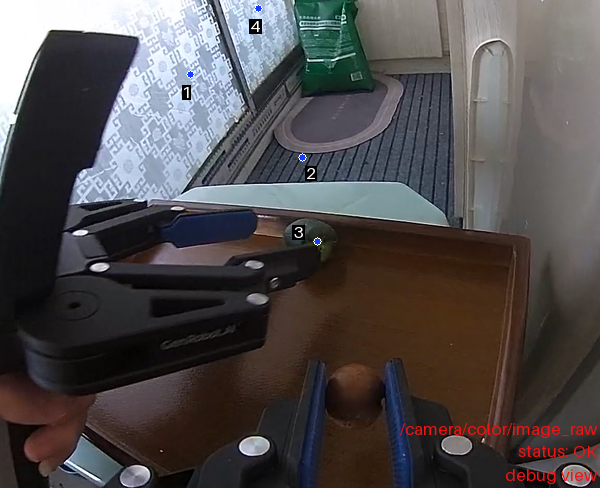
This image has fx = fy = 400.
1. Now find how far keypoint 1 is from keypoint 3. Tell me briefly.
The distance of keypoint 3 from keypoint 1 is about 846 mm.
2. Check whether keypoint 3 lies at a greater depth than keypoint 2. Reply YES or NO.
NO
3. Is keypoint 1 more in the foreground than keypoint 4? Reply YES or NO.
YES
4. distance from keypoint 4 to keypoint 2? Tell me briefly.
The estimated distance from keypoint 2 to keypoint 4 is 597 mm.
